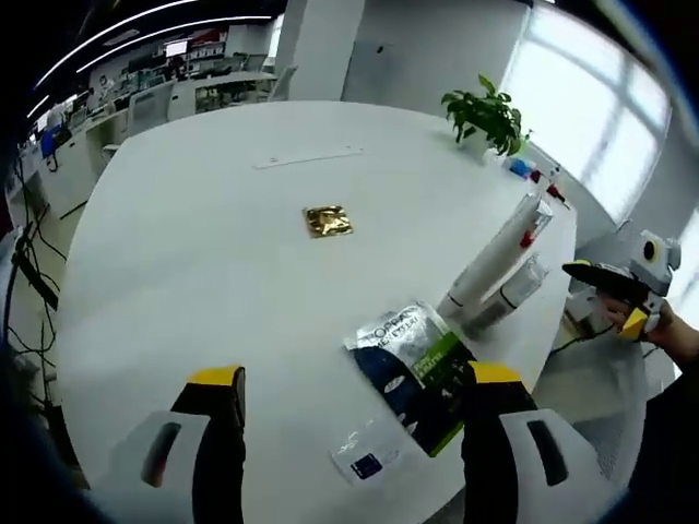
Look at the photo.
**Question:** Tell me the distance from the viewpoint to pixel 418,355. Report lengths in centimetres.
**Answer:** Maybe 22.4 centimetres.

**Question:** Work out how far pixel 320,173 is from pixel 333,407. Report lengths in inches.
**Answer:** I'd say 15.5 inches.

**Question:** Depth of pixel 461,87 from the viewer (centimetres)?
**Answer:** I'd estimate 181.7 centimetres.

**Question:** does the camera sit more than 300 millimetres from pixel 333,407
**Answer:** no

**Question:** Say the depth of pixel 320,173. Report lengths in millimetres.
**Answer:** Somewhere near 422 millimetres.

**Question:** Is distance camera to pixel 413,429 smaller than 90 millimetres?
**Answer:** no

